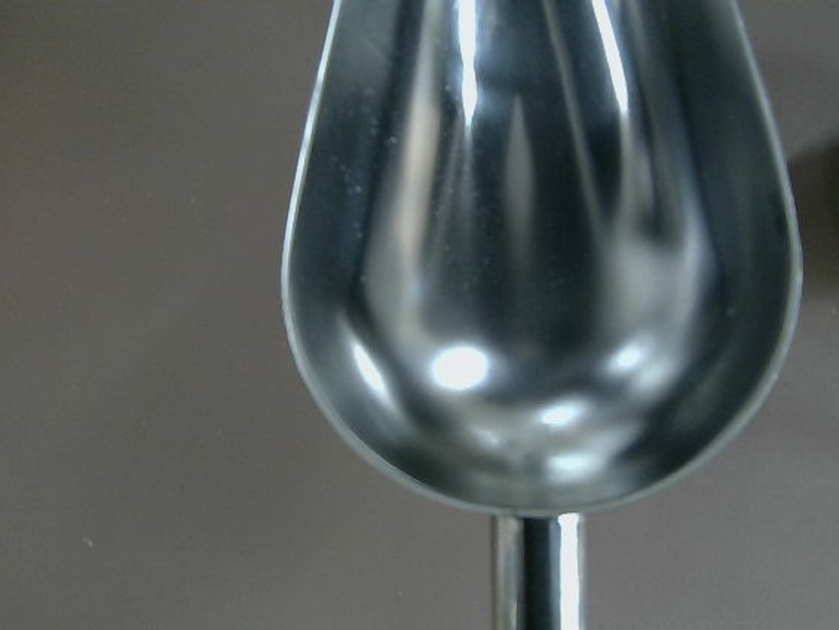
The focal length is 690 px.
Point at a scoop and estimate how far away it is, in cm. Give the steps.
Pixel: (541, 260)
Endpoints: (294, 356), (781, 356)
Size in the image = 781 - 294 = 487 px
True size ≈ 8.9 cm
Distance from the camera = focal length * true size / size in the image = 690 * 8.9 / 487 = 12.6 cm
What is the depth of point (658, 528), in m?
0.350
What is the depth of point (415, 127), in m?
0.133
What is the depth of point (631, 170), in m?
0.132
